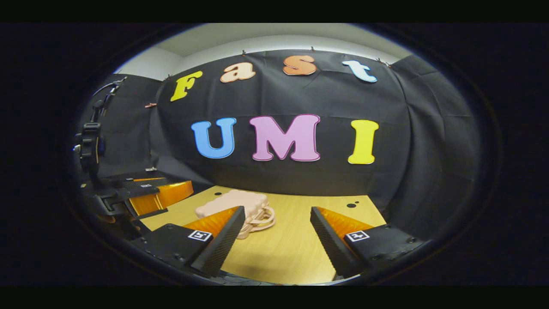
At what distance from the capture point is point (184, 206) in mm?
644

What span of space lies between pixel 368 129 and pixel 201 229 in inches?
31.20

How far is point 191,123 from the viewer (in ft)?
2.424

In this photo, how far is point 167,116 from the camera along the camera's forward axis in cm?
72.1

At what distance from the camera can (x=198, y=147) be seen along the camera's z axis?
31.01 inches

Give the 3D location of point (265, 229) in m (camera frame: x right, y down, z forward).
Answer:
(-0.042, 0.343, 0.502)

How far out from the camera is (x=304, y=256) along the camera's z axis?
325mm

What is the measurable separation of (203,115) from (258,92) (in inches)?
14.57

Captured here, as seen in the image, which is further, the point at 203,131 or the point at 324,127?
the point at 203,131

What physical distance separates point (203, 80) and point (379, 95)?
3.575 ft

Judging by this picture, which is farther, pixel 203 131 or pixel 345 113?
pixel 203 131

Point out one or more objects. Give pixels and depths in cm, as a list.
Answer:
- table (296, 240): 42.2 cm

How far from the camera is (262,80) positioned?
632mm

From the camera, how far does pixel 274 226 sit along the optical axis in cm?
52.7

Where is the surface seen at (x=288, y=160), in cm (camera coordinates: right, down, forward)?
(7.4, 1.5, 73.2)

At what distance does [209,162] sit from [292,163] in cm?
54.0

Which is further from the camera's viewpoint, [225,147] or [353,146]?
[225,147]

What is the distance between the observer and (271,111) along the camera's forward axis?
675 mm
